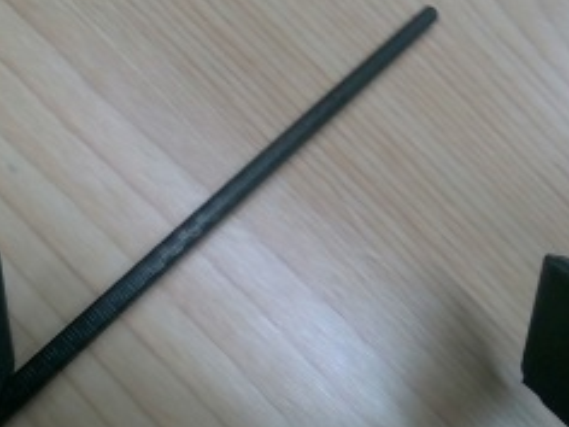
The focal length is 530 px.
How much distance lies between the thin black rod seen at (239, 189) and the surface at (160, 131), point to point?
0.8 inches.
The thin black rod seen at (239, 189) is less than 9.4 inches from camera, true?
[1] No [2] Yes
2
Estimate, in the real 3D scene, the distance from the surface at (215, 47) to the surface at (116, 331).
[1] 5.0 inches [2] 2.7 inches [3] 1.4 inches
2
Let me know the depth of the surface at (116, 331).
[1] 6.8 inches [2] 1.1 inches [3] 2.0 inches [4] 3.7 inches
4
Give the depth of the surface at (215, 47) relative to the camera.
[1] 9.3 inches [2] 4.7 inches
2
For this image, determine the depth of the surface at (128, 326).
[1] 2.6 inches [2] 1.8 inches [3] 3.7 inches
3
